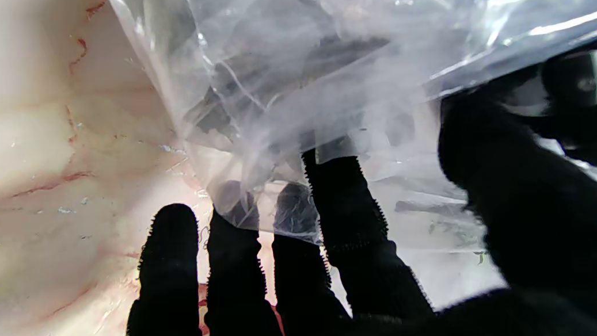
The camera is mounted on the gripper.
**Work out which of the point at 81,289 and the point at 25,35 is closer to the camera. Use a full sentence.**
Of the point at 81,289 and the point at 25,35, the one in front from the camera's view is the point at 25,35.

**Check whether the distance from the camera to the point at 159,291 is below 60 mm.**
nope

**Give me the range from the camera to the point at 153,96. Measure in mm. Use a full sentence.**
The point at 153,96 is at a depth of 221 mm.

